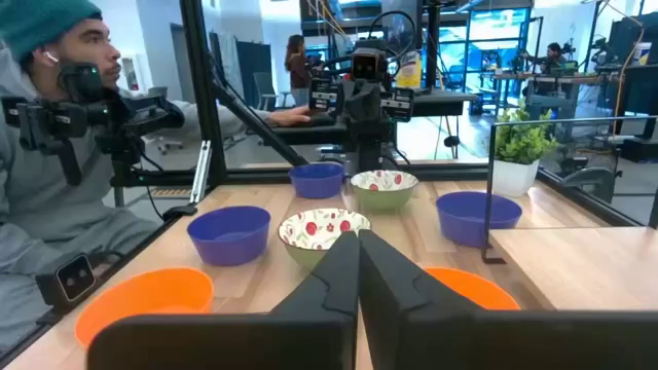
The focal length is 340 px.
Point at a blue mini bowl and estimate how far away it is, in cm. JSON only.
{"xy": [316, 178], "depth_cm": 73.3}
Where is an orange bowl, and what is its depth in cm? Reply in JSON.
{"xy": [168, 291], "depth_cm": 36.1}
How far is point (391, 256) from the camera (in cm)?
8.4
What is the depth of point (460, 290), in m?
0.33
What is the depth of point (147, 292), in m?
0.36
